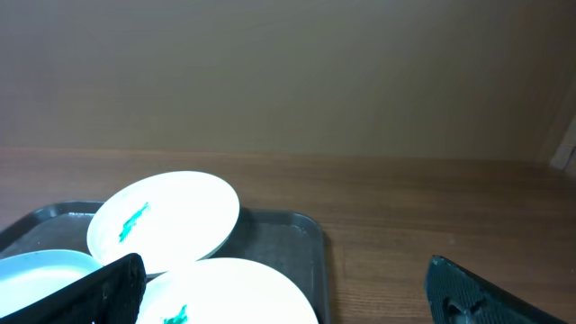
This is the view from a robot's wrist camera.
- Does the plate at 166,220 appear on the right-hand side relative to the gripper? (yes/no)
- no
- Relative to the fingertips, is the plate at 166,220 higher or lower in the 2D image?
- higher
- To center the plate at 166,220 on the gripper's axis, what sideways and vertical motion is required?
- left: 16.7cm; down: 17.2cm
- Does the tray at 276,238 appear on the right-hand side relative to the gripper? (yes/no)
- no
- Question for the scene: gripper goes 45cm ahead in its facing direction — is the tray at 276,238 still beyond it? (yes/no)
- no
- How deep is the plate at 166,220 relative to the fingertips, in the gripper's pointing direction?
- ~26.1cm
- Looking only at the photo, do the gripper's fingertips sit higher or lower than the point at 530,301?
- higher
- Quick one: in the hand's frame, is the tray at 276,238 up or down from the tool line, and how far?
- down: 18.1cm
